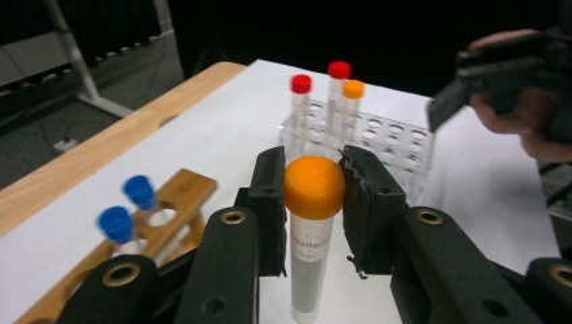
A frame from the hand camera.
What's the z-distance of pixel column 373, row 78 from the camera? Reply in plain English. It's about 1.05 m away.
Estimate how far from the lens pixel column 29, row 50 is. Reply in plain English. It's 1.32 m away.
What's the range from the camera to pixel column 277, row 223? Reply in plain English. It's about 0.08 m away.
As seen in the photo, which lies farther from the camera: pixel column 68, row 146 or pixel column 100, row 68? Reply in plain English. I think pixel column 100, row 68.
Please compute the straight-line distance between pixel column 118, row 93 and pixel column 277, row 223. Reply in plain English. Around 1.95 m.
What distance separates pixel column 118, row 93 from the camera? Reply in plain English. Around 1.71 m.
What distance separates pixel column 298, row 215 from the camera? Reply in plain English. Approximately 0.09 m.
